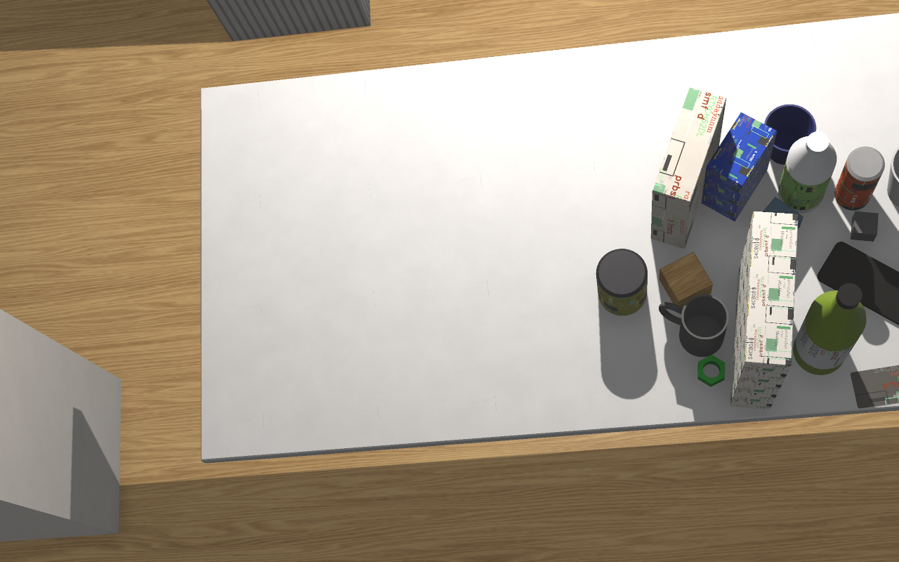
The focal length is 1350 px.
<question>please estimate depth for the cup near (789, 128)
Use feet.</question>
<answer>6.8 feet</answer>
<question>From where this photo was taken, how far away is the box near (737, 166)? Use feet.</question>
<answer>6.3 feet</answer>
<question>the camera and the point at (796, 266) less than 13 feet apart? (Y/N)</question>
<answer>Y</answer>
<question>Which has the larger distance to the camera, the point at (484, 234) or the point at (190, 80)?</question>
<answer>the point at (190, 80)</answer>
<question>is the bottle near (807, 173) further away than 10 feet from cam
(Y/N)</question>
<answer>N</answer>
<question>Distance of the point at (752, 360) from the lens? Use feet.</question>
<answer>5.6 feet</answer>
